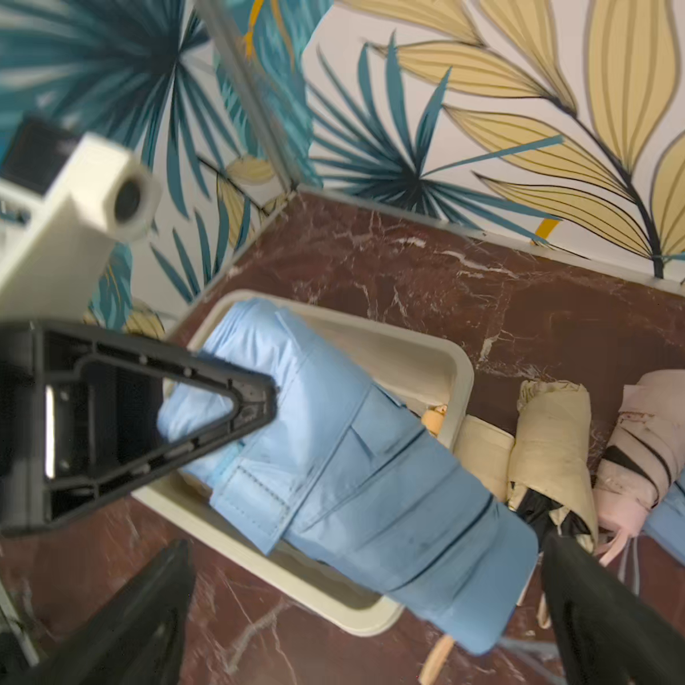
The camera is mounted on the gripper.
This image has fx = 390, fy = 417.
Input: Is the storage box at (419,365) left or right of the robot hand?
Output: right
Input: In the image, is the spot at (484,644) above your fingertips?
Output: no
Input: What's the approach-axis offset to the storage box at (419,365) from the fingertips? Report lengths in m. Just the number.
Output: 0.260
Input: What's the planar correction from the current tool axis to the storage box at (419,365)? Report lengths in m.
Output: right: 0.045, down: 0.100
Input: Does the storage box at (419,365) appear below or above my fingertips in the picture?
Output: above
